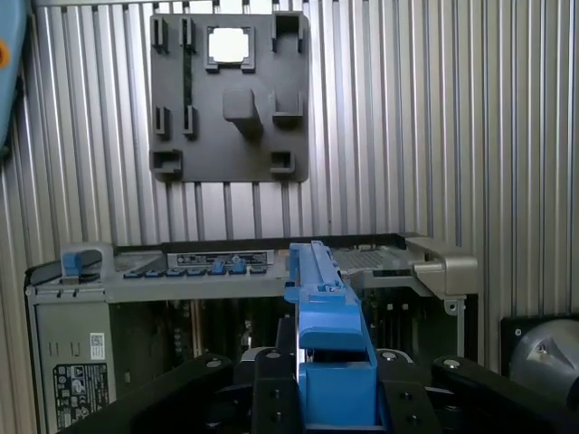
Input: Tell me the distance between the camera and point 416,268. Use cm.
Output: 33.4
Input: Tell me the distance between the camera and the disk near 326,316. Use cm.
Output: 11.5
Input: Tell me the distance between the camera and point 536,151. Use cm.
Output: 49.4
